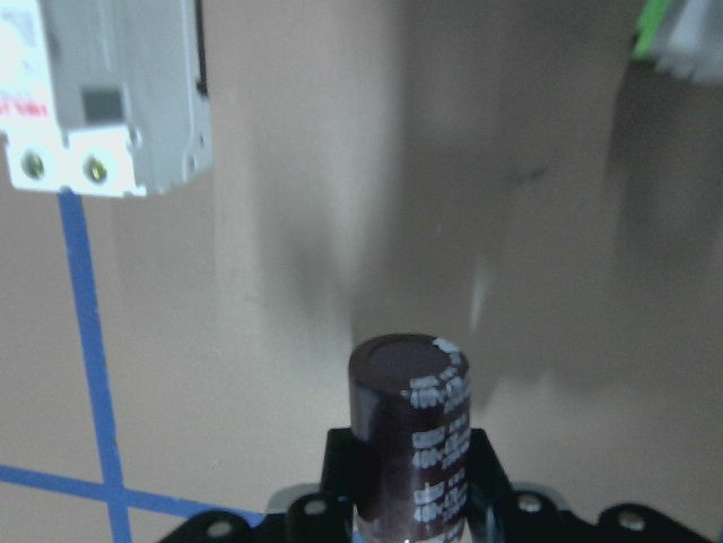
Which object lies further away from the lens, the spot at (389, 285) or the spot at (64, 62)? The more distant is the spot at (389, 285).
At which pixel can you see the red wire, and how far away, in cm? I can't spot any red wire.
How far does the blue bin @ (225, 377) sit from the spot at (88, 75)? I'd need a view that shows the blue bin, and this one doesn't.
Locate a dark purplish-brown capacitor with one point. (410, 430)
